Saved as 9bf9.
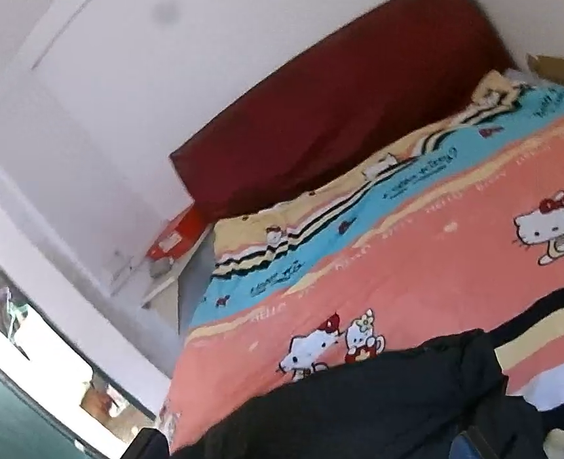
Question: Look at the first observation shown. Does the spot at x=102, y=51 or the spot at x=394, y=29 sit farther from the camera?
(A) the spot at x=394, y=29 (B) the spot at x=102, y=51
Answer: B

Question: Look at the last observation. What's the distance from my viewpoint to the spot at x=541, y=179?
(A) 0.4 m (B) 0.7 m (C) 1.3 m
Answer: B

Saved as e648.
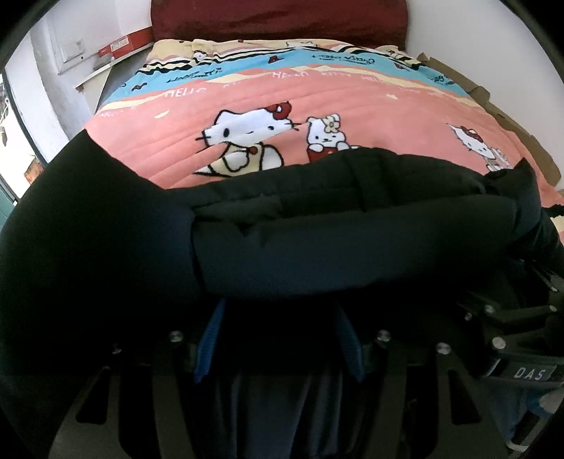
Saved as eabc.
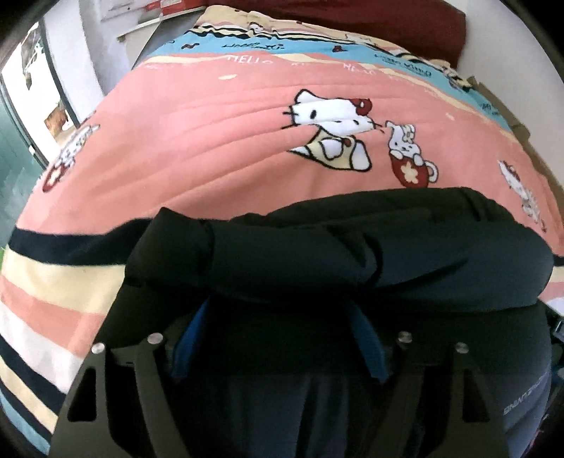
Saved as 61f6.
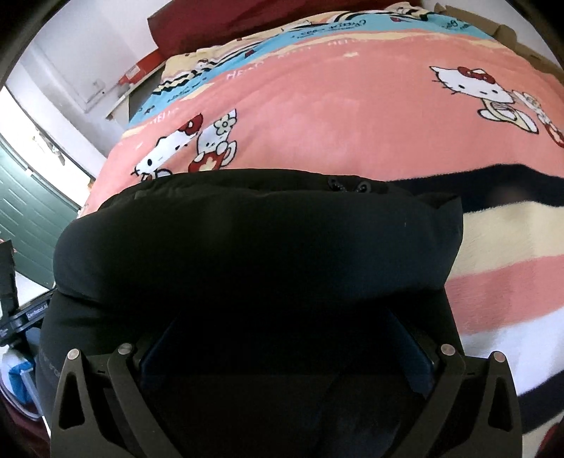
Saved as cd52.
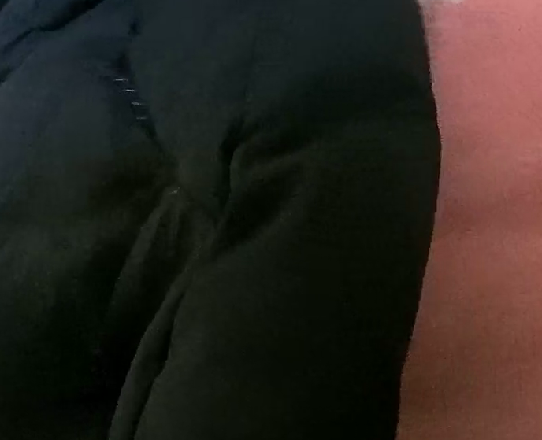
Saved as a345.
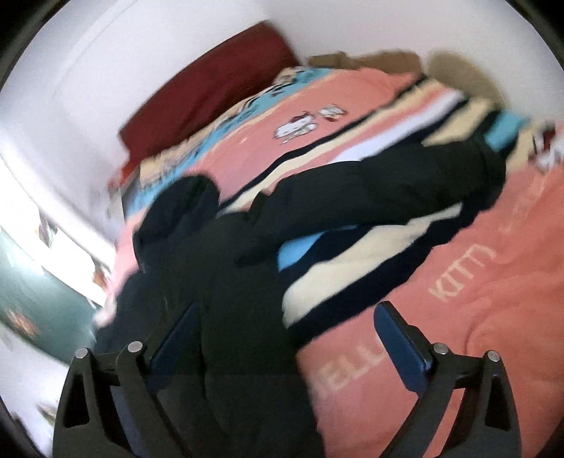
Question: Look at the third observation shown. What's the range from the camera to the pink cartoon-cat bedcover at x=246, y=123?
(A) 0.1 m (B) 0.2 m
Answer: B

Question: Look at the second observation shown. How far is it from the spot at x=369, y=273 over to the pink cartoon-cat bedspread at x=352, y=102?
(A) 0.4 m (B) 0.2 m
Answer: A

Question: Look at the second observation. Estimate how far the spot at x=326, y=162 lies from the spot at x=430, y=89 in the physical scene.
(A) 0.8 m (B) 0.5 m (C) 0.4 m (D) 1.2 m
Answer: A

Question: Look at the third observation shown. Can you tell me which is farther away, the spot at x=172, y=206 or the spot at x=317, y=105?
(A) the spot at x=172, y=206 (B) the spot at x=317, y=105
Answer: B

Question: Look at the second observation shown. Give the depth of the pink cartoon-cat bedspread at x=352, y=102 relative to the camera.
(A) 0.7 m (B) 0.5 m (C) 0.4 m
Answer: C

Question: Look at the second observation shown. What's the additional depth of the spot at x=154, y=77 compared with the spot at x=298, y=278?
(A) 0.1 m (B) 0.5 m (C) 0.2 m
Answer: B

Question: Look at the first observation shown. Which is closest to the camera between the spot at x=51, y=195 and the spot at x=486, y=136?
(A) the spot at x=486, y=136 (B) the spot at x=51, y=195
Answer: A

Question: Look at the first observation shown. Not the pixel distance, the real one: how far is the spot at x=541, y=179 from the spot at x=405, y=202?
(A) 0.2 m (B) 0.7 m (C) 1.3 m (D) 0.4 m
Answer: D

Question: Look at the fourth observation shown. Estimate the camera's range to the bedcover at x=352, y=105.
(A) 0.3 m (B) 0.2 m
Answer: B

